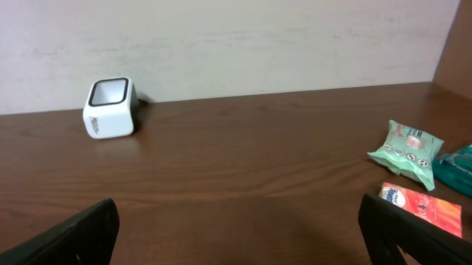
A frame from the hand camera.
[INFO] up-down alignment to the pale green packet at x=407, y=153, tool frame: Down by 4 in.
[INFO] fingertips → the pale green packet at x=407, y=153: 13 in.
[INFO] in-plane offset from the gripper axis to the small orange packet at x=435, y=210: Right by 9 in, then down by 4 in.
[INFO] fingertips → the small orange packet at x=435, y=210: 11 in.
